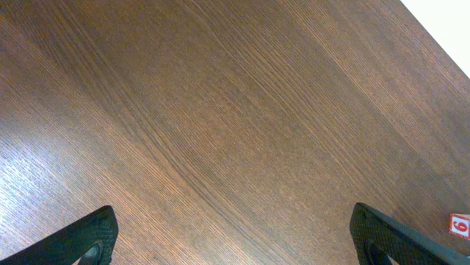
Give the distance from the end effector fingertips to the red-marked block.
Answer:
The gap is 42.7 centimetres.
